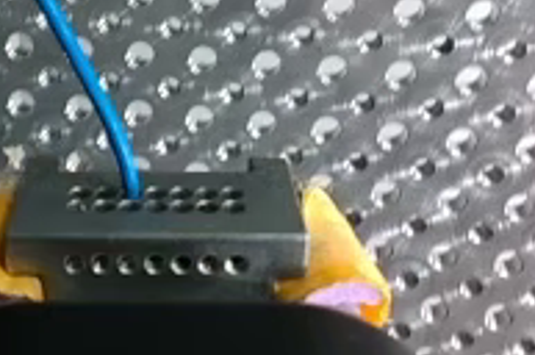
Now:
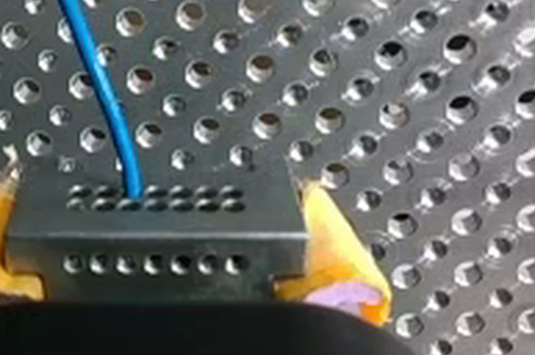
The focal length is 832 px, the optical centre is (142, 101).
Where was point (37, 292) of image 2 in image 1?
moved
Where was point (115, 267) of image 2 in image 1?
moved
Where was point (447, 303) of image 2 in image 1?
out of view
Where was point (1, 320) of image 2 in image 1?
on the gripper
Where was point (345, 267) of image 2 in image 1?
on the gripper
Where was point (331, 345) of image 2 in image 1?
on the gripper
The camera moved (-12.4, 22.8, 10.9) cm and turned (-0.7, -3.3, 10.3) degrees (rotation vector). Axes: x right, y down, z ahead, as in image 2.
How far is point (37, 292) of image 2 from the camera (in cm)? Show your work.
Match in image 1: it moved, so can't triangulate
Estimated depth ≈ 11.5 cm
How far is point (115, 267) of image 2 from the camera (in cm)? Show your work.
Match in image 1: it moved, so can't triangulate
Estimated depth ≈ 11.4 cm
